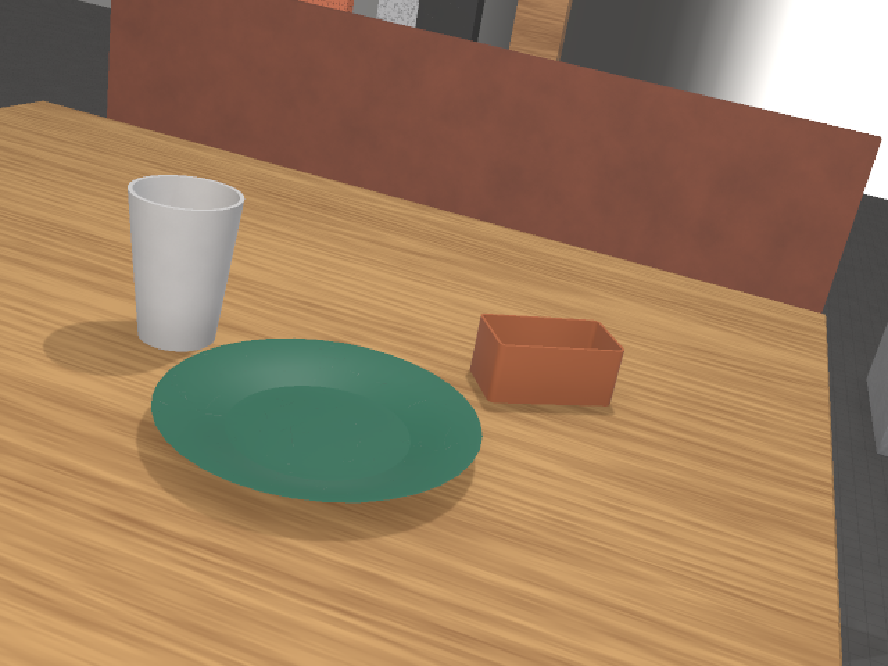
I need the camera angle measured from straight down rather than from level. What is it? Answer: 67°
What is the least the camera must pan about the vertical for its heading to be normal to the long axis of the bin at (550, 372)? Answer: 14°
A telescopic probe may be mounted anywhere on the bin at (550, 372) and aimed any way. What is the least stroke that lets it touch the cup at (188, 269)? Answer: 7 inches
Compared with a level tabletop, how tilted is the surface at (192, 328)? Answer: 84°
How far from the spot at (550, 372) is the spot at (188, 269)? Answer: 10 inches
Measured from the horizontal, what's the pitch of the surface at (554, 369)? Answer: 90°
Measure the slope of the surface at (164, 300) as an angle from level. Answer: 84°
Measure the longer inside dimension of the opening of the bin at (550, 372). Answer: 4 inches
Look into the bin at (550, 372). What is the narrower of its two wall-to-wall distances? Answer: 2 inches
